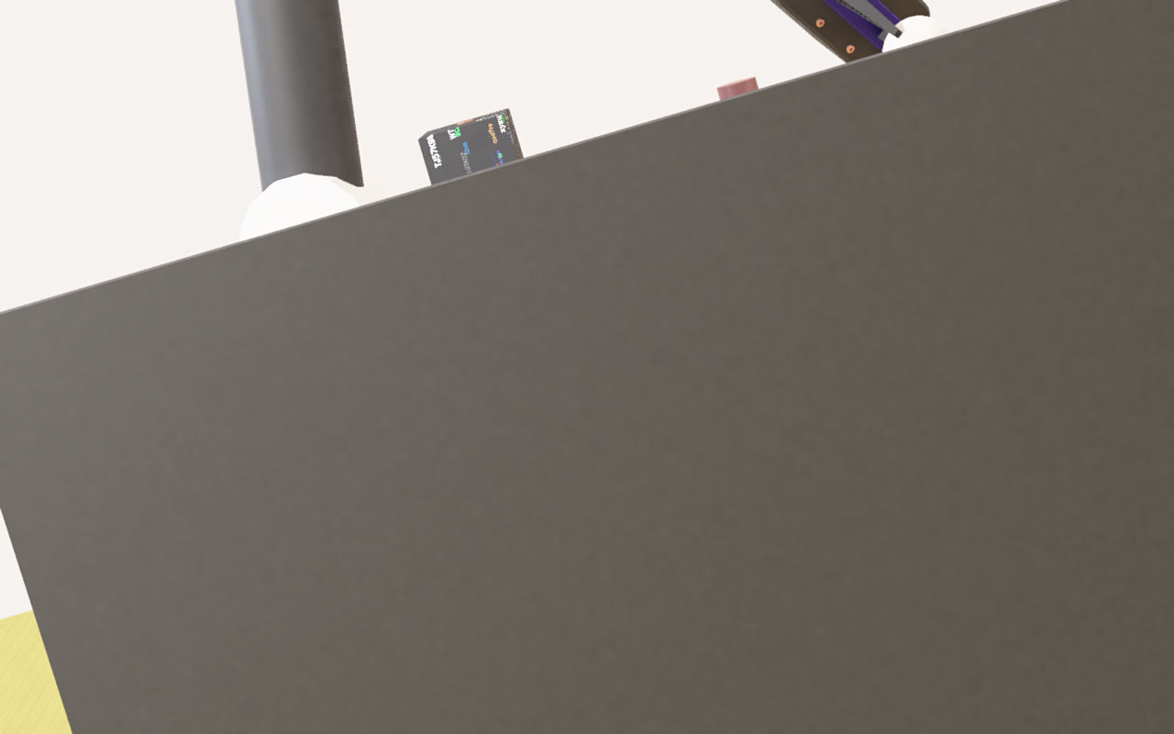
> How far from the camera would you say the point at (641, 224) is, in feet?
Along the camera's viewing axis, the point at (641, 224) is 5.3 ft out.
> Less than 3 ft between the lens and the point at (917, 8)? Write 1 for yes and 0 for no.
0
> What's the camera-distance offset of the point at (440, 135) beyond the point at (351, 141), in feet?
Depth-wise, the point at (440, 135) exceeds the point at (351, 141) by 1.2 ft.
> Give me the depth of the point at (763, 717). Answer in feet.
The point at (763, 717) is at a depth of 5.4 ft.
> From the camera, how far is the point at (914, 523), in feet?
The distance between the lens and the point at (914, 523) is 5.3 ft.
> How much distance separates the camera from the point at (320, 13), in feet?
From where the picture was taken, the point at (320, 13) is about 6.3 ft away.
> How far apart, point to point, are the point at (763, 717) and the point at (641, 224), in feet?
A straight line from the point at (763, 717) to the point at (641, 224) would be 0.8 ft long.
